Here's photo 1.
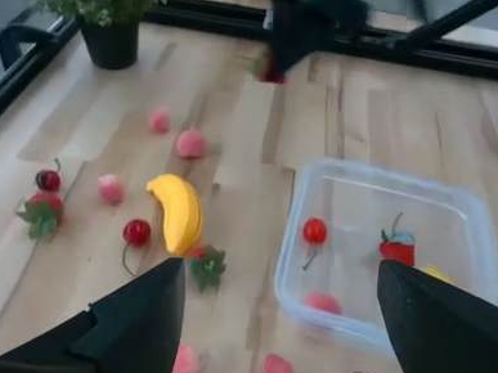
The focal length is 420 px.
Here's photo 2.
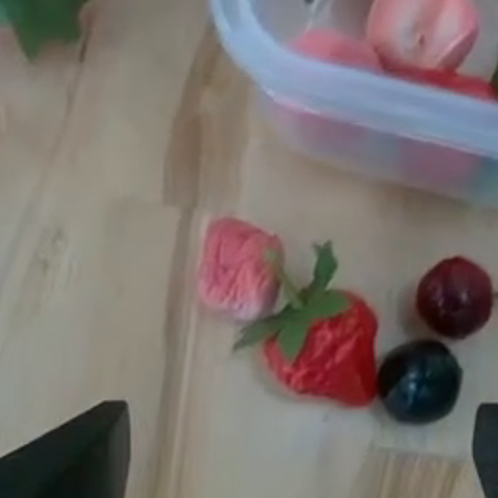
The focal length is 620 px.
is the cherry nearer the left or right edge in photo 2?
right
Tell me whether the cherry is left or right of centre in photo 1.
left
